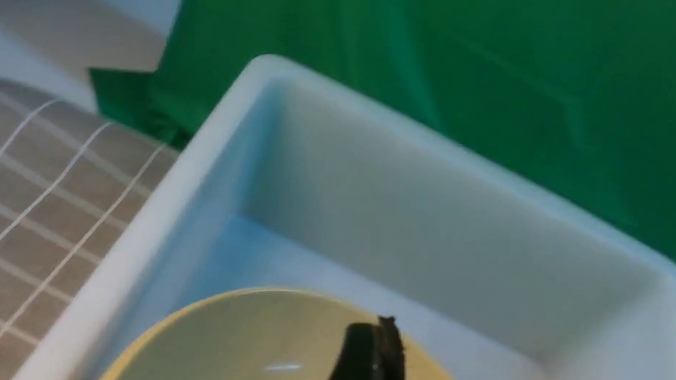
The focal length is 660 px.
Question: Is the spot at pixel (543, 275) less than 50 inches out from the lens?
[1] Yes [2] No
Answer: [1]

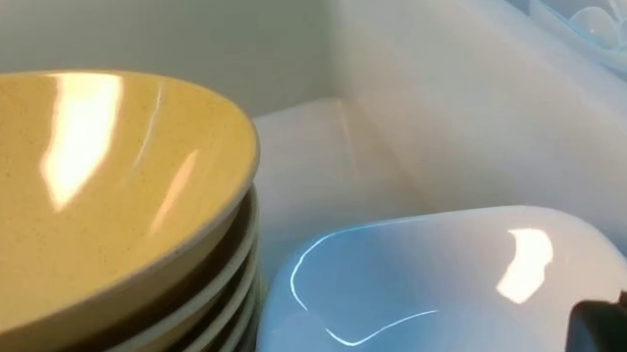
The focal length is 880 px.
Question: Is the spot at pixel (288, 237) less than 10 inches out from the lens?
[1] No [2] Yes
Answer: [1]

